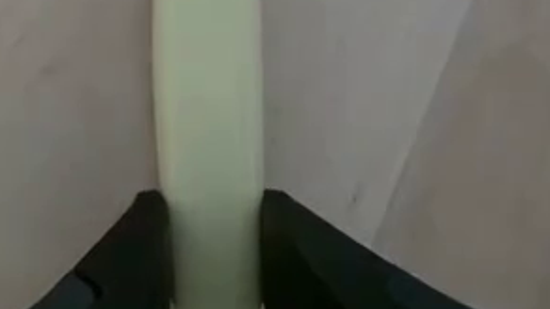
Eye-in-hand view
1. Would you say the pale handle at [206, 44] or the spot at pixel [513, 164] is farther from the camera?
It would be the spot at pixel [513, 164].
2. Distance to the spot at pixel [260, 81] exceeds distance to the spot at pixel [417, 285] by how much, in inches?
Approximately 1.2 in.
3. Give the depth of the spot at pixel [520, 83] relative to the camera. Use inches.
5.0 in from the camera.
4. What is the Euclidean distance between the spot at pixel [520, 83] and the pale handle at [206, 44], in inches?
roughly 2.5 in
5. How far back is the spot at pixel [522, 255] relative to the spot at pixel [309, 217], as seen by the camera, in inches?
1.1 in, approximately.
